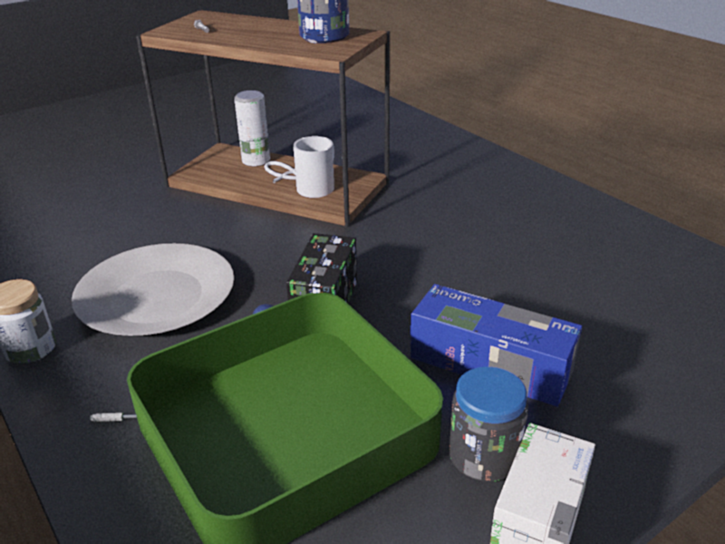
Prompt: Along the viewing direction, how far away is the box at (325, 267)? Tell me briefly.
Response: 96 cm, roughly.

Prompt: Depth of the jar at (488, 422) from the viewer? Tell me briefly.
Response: 71 cm.

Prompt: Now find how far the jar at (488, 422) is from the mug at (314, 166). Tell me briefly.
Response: The distance is about 64 cm.

